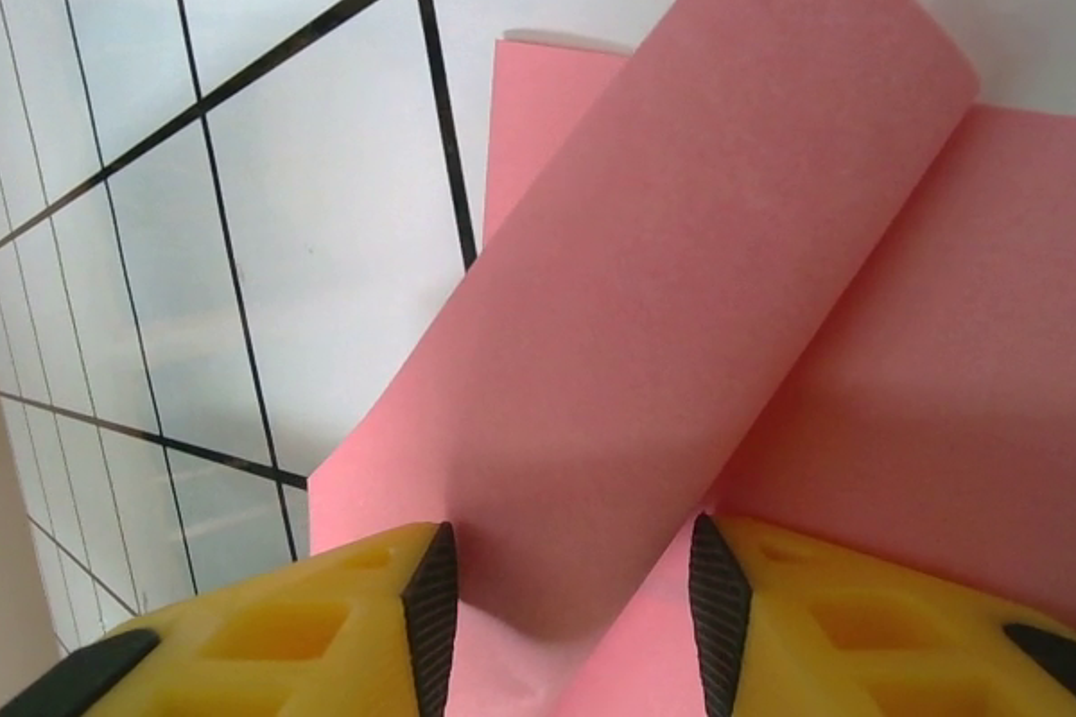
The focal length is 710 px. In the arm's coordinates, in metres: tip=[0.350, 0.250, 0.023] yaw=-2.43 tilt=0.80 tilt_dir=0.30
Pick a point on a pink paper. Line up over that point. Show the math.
Pink paper: pixel (583, 386)
Going straight down, the gripper lands at: (576, 555)
Gap right in the picture ≈ 0.006 m
Gap up in the picture ≈ 0.025 m
Picture right, in the arm's axes = (cos(yaw), sin(yaw)) = (cos(-2.43), sin(-2.43)) = (-0.757, -0.653)
Picture up, in the arm's axes = (-sin(yaw), cos(yaw)) = (0.653, -0.757)
Move = gap right × picture right + gap up × picture up = 0.006 × (-0.757, -0.653) + 0.025 × (0.653, -0.757) = (0.012, -0.023) m
Goal = tip + move = (0.350, 0.250) + (0.012, -0.023) = (0.362, 0.227) m
Distance to move = √(0.012² + (-0.023)²) = 0.026 m
Lined up already (within 0.02 m)? 0.026 ≥ 0.02, so no
